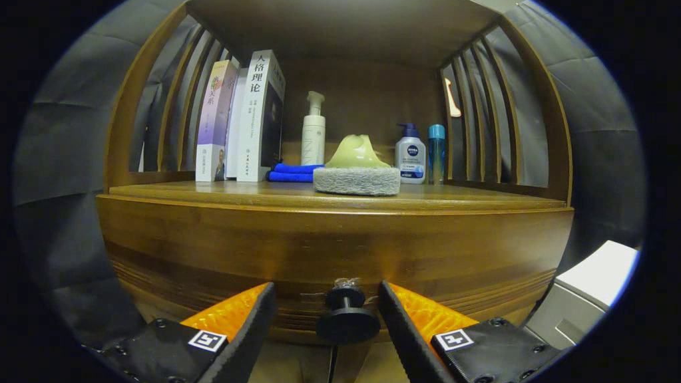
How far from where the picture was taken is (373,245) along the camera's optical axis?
0.138 meters

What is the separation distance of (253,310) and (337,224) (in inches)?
3.09

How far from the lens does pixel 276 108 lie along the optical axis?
38.7 centimetres

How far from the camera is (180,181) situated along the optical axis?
0.863 feet

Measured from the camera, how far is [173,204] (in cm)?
13.2

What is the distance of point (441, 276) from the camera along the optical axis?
14.3 centimetres

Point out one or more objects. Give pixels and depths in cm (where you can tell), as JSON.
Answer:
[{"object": "white pump bottle", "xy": [313, 131], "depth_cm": 38.0}, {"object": "slim blue bottle", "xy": [437, 151], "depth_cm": 41.2}, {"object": "folded blue cloth", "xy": [294, 169], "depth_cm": 32.6}, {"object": "white-and-blue pump bottle", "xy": [411, 154], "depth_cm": 40.8}, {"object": "countertop", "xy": [220, 192]}, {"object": "round dark knob", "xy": [347, 317], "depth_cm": 10.3}]

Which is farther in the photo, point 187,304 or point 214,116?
point 214,116

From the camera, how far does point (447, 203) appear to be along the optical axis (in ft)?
0.476

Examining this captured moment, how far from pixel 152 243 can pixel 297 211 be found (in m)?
0.144

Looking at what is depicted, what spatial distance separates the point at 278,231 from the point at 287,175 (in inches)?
7.53

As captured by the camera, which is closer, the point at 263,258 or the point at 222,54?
the point at 263,258

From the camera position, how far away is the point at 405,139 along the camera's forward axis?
0.410 meters

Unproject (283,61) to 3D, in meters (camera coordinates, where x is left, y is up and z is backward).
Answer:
(0.146, 0.400, -0.467)

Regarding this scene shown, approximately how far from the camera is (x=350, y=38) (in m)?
0.370

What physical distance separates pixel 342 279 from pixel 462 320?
8.7cm

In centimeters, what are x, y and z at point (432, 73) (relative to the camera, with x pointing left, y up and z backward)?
(-26.1, 38.4, -48.9)

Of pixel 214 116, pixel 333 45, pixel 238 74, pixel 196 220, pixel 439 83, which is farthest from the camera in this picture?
pixel 439 83
